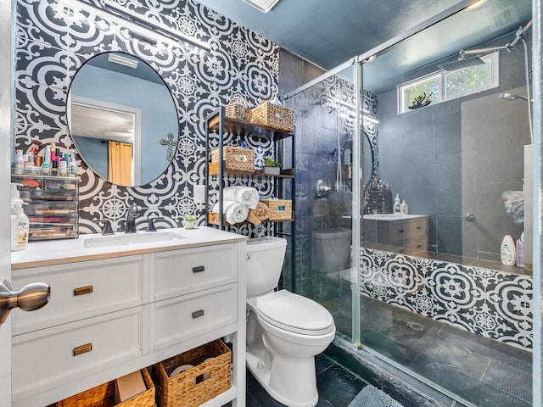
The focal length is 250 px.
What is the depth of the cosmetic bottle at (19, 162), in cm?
111.1
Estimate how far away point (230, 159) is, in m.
1.64
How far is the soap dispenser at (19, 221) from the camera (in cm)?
94.0
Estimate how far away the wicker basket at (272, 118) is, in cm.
178.9
